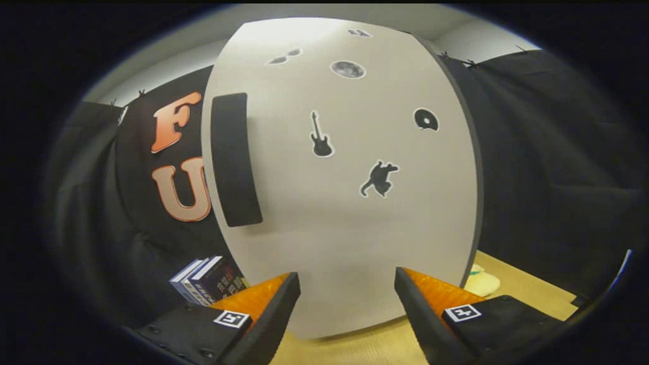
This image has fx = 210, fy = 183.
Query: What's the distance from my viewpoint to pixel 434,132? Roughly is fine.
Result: 27 centimetres
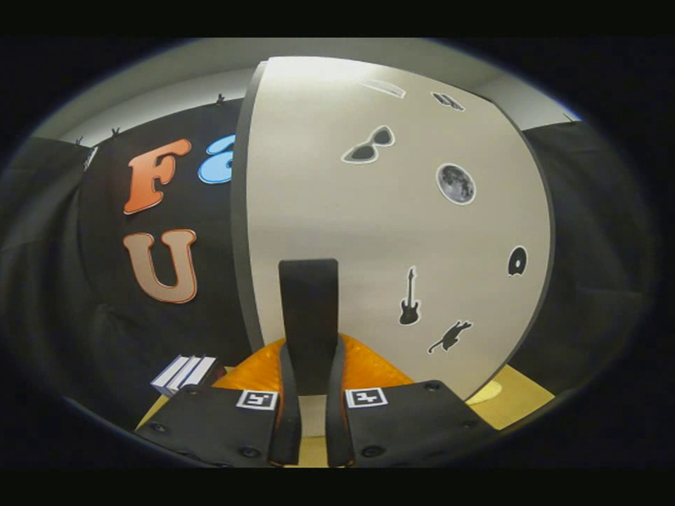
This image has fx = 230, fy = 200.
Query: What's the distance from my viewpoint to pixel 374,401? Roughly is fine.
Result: 7 centimetres
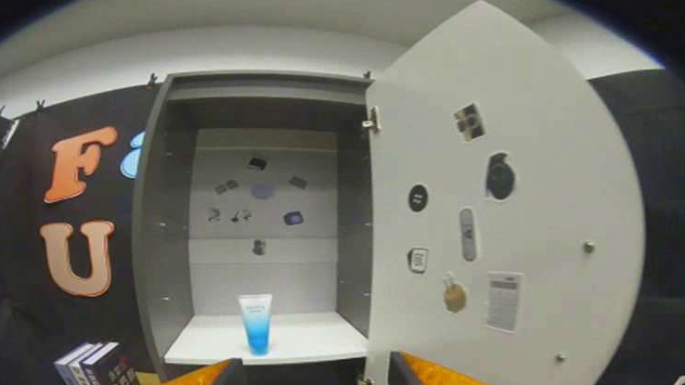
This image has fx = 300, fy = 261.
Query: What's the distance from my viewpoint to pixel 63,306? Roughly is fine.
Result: 65 centimetres
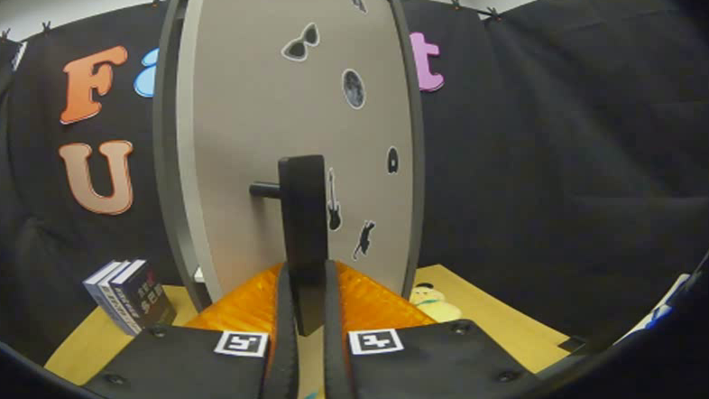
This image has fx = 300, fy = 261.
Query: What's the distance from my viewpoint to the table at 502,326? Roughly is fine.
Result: 72 centimetres
